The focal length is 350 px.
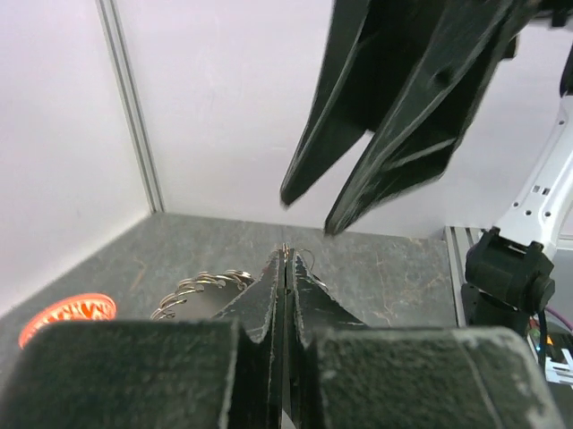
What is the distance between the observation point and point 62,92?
2.212ft

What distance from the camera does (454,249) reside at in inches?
26.45

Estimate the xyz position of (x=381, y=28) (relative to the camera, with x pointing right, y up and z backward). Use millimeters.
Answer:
(44, 92, -170)

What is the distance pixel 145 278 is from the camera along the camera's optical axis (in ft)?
2.131

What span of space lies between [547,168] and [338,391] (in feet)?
1.555

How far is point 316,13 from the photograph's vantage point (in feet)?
2.105

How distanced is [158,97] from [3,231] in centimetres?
41.7

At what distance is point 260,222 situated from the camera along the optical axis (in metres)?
0.824

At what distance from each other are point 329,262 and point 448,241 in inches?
9.83

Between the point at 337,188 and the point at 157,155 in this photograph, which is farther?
the point at 157,155

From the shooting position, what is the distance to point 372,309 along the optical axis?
1.773ft

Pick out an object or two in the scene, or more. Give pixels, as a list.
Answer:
- coil (199, 287)

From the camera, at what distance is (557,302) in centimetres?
52.5

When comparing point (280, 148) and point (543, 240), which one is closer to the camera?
point (543, 240)

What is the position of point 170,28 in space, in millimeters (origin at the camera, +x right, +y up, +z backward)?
(-256, 397, -735)

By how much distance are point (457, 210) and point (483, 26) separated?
66.6cm

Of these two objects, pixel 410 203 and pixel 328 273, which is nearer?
pixel 328 273

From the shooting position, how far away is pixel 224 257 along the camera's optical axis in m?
0.694
